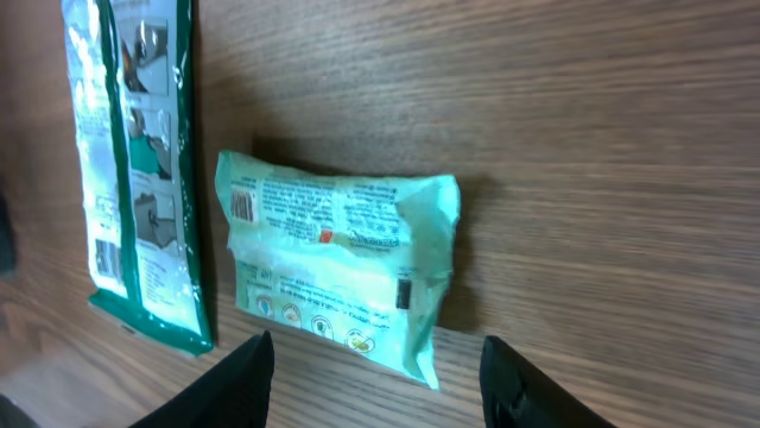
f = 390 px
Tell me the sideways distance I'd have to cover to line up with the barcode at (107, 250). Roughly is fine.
20 centimetres left.
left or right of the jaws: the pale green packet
Left.
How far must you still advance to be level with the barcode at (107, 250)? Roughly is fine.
18 centimetres.
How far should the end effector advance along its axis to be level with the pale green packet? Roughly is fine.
6 centimetres.
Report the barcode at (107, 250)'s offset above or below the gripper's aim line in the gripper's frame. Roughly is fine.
7 centimetres down.
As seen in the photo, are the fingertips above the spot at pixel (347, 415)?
Yes.
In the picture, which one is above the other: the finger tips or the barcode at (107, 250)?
The barcode at (107, 250).
